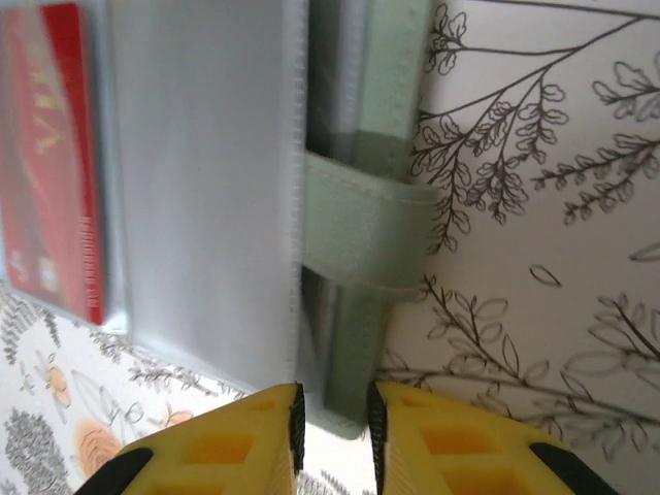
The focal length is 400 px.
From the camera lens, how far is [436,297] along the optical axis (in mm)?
83

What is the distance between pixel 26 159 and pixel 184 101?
6.7 cm

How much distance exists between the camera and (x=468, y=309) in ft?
0.263

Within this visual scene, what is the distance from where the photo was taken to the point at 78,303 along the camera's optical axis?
0.120 metres

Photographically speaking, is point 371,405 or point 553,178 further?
point 371,405

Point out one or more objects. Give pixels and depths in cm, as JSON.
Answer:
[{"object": "closing strap", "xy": [360, 237], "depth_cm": 7.6}]

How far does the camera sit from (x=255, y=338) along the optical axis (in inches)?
3.75

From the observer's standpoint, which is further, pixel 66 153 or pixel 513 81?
pixel 66 153

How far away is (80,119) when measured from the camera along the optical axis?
0.103 m

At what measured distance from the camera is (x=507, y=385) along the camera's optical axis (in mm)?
80

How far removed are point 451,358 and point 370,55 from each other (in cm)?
6.3

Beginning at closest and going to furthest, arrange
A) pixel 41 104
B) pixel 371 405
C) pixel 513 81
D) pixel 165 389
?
pixel 513 81
pixel 371 405
pixel 41 104
pixel 165 389

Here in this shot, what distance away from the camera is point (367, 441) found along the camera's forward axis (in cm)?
9.8

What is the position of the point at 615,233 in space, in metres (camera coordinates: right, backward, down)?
(0.047, -0.066, -0.002)

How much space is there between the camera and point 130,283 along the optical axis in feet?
0.369

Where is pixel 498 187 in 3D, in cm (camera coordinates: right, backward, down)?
(3.0, -7.3, -1.1)

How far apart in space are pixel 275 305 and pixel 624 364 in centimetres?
6.7

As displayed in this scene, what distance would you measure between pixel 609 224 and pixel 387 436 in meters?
0.054
